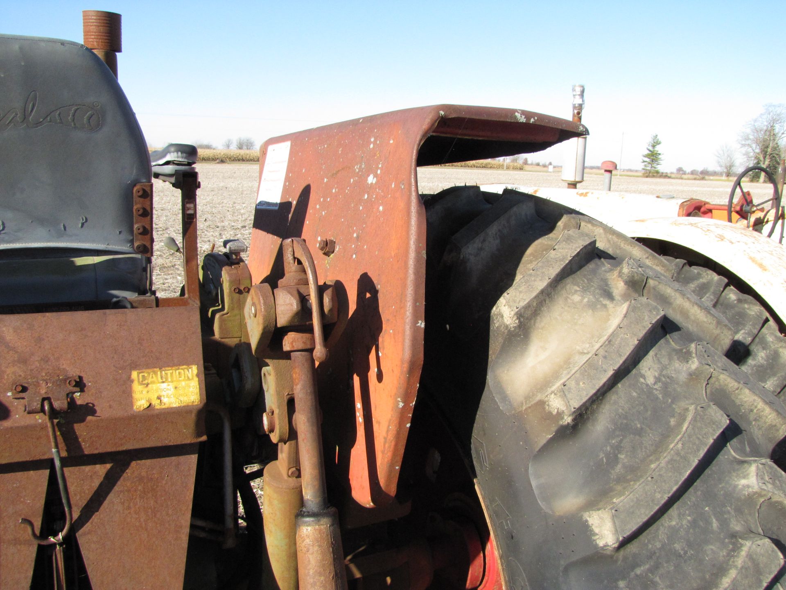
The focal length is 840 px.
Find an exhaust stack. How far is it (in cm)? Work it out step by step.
Location: (103, 35)
Edges: (93, 10), (116, 77)
Apparent size = √((116 - 93)² + (77 - 10)²) = 71 px
True size ≈ 21.6 cm
Depth = focal length × true size / apparent size = 840 × 21.6 / 71 = 255.5 cm
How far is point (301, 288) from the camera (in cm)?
152.8
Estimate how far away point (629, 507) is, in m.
1.395
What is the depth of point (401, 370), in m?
1.504
